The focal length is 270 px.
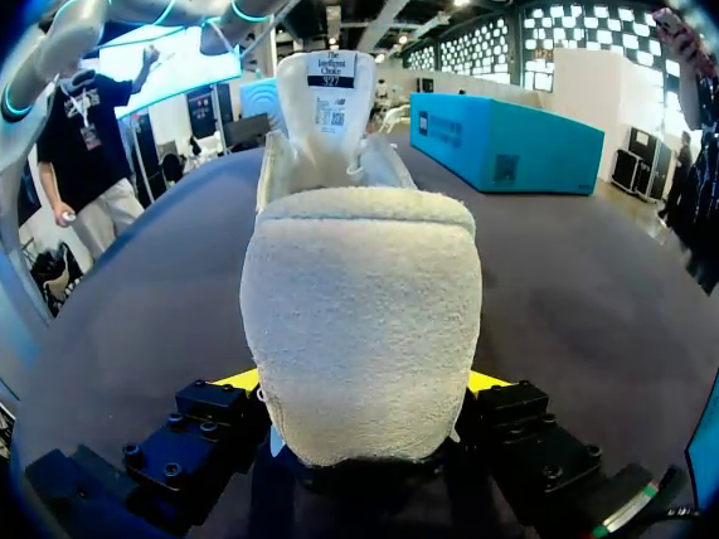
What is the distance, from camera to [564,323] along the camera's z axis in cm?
15.4

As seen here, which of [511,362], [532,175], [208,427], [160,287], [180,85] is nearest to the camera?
[208,427]

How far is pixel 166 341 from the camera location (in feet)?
0.536

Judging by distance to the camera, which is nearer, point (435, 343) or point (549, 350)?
point (435, 343)

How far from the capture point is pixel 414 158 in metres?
0.509

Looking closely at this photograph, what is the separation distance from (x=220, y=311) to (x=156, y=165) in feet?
9.714

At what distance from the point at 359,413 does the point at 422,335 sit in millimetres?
27

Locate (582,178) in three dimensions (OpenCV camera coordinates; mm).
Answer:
(415, -173, 342)

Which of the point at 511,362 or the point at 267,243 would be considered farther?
the point at 511,362

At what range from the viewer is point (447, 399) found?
6.5 centimetres

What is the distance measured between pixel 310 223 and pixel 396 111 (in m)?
2.625

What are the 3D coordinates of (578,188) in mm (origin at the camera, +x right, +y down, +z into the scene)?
(411, -155, 354)

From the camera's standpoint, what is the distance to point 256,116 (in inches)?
90.15

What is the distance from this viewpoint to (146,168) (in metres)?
1.846

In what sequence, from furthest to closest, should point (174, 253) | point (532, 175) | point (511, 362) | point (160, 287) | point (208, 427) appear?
point (532, 175)
point (174, 253)
point (160, 287)
point (511, 362)
point (208, 427)

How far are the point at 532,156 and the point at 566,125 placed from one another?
9.7 centimetres

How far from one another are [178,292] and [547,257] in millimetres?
366

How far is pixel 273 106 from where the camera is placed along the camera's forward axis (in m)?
2.435

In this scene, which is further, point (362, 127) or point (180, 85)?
point (180, 85)

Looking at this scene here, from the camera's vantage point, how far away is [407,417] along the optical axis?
0.208 feet

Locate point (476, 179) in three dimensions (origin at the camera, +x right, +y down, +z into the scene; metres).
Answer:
(0.174, -0.135, 0.352)

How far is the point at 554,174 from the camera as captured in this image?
334 mm

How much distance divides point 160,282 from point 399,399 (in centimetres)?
27.7
